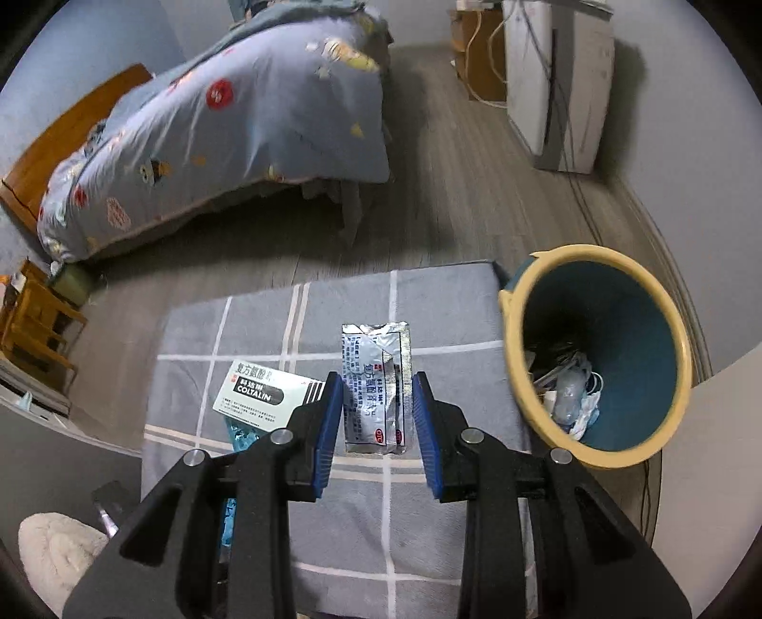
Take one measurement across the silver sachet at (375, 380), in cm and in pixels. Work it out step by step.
Actual size ≈ 5.7 cm
Endpoints: (375, 324), (377, 453)
Size in pixels = √((377 − 375)² + (453 − 324)²) = 129 px
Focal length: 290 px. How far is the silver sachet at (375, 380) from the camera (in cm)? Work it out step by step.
Distance from the camera = focal length × actual size ÷ size in pixels = 290 × 5.7 ÷ 129 = 12.8 cm
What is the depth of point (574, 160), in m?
0.69
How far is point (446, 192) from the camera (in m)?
0.76
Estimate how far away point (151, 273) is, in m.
0.90
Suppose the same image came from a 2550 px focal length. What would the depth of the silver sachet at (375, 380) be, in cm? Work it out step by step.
Distance from the camera = focal length × actual size ÷ size in pixels = 2550 × 5.7 ÷ 129 = 112.7 cm
